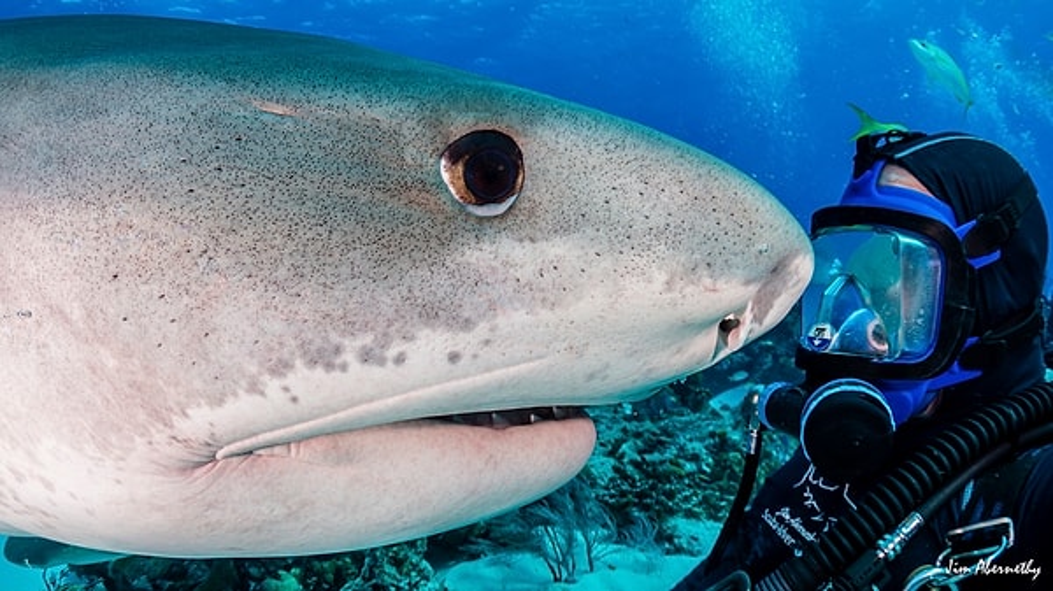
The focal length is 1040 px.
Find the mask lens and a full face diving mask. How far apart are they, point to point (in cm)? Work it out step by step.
Mask lens: pixel (873, 295), depth ~ 90.5 cm
Full face diving mask: pixel (878, 325), depth ~ 88.0 cm
Difference in the image plane ~ 2.5 cm
Depth difference = 90.5 - 88.0 = 2.5 cm
Straight-line distance = sqrt(difference in the image plane**2 + depth difference**2) = sqrt(2.5**2 + 2.5**2) = 3.5 cm
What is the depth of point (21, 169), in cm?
56.4
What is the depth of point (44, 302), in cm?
55.2
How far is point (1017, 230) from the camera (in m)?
0.867
